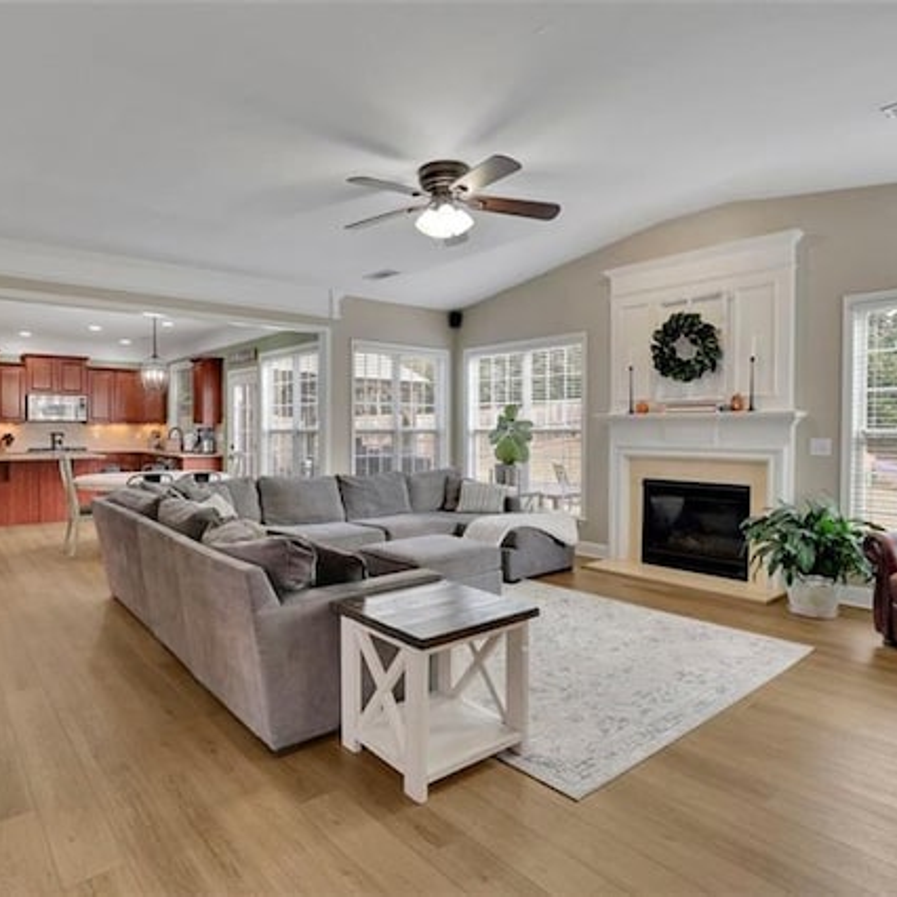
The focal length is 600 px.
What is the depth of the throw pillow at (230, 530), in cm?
287.9
